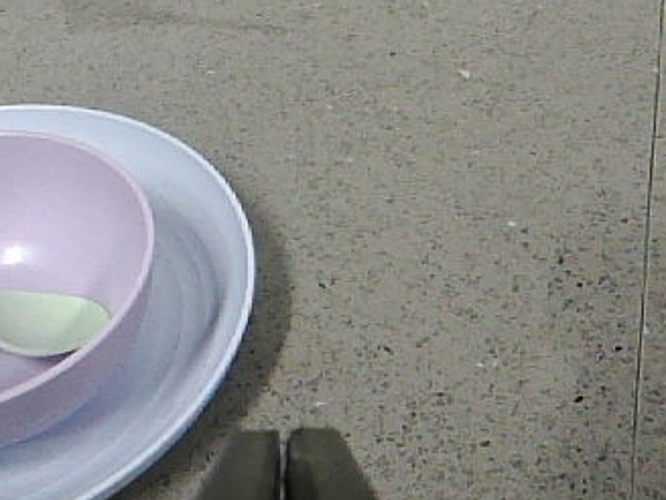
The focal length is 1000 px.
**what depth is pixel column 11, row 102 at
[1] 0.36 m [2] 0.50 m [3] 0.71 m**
[2]

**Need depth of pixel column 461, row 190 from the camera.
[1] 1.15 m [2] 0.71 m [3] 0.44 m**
[3]

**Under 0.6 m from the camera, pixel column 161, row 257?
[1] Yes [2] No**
[1]

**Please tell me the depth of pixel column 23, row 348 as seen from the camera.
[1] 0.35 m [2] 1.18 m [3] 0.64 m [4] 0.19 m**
[1]

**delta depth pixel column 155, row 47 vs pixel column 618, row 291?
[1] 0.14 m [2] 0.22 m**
[1]

